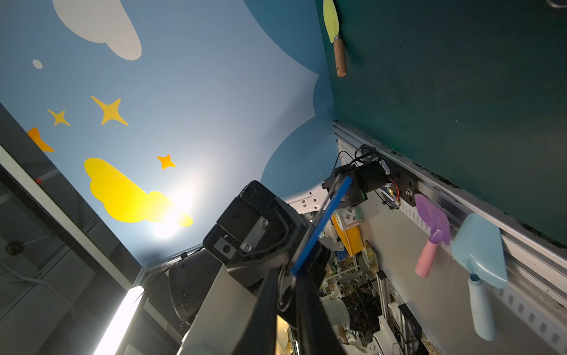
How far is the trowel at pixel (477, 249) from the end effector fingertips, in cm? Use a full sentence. The trowel at pixel (477, 249) sits 33.6 cm from the gripper's fingertips.
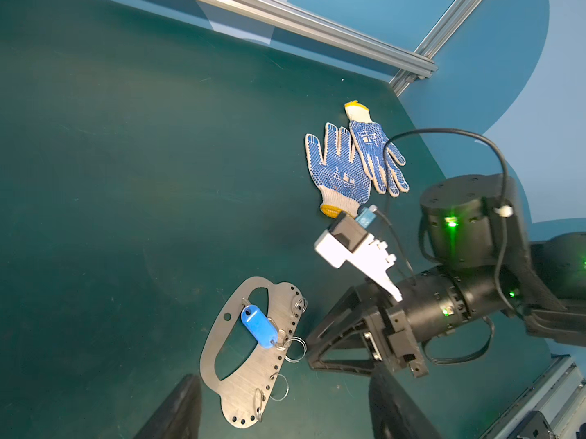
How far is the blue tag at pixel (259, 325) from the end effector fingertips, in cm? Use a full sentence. The blue tag at pixel (259, 325) sits 20.6 cm from the gripper's fingertips.
